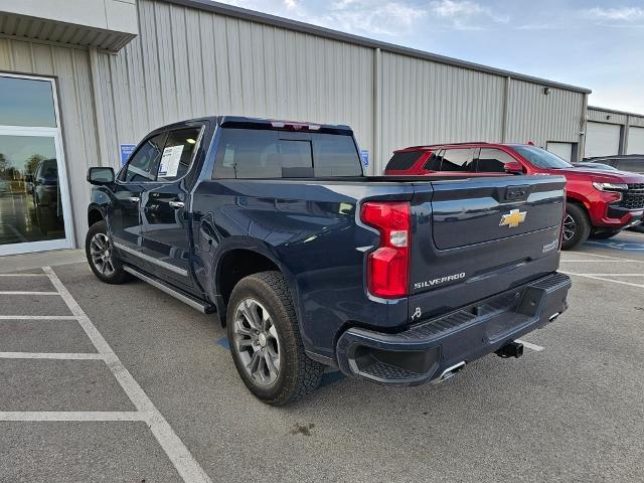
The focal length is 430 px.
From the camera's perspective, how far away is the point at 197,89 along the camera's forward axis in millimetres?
9258

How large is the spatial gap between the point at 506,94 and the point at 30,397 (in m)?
17.4

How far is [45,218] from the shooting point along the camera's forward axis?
820 cm

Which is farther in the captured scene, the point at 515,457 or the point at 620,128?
the point at 620,128

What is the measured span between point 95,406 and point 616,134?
2923 centimetres

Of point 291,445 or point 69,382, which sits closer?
point 291,445

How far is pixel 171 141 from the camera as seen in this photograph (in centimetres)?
385

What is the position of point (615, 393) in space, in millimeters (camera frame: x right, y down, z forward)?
(1980, 1029, 2916)

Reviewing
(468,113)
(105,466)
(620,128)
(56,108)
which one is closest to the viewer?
(105,466)

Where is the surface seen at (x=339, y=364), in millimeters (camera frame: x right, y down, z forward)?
(90, 630, 2207)

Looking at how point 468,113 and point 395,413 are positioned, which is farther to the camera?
point 468,113

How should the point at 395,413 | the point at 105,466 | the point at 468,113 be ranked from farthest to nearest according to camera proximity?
the point at 468,113, the point at 395,413, the point at 105,466

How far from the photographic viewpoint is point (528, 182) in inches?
102

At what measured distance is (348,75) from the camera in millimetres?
11641

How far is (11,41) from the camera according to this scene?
7270mm

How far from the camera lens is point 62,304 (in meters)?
4.88

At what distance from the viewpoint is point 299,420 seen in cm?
264

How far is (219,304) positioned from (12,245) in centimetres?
679

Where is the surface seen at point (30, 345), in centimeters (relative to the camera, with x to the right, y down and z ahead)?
(-251, 90, 372)

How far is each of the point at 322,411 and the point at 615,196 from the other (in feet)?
23.2

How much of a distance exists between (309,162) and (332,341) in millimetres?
2022

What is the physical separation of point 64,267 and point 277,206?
578cm

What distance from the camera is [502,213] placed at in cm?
242
